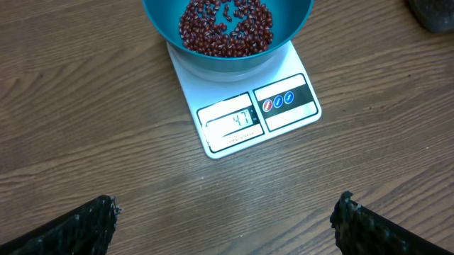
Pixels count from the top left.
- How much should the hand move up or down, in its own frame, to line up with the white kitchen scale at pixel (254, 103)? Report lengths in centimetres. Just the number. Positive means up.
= -2.5
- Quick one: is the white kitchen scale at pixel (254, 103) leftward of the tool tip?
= Nope
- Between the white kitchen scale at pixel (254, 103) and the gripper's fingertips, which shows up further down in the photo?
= The gripper's fingertips
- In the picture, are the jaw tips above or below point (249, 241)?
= Above
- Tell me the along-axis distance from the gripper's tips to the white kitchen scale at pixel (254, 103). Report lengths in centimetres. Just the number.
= 19.4
